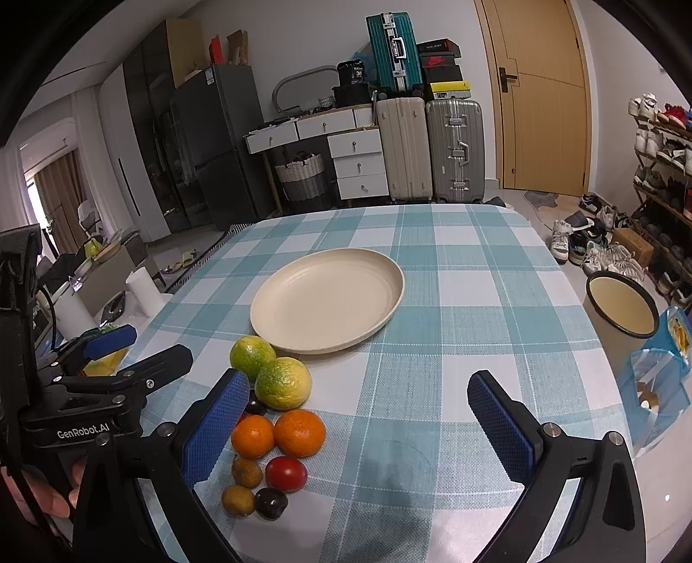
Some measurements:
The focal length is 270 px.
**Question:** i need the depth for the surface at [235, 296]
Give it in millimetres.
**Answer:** The surface at [235, 296] sits about 415 mm away.

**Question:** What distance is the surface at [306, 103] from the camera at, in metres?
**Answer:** Maybe 2.011 m.

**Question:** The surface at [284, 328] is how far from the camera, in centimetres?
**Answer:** Maybe 32.4 cm.

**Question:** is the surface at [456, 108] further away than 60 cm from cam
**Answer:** yep

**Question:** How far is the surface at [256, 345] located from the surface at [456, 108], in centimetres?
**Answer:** About 202.8 cm, straight-line.

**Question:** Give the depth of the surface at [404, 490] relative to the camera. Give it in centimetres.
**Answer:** 16.4 cm, roughly.

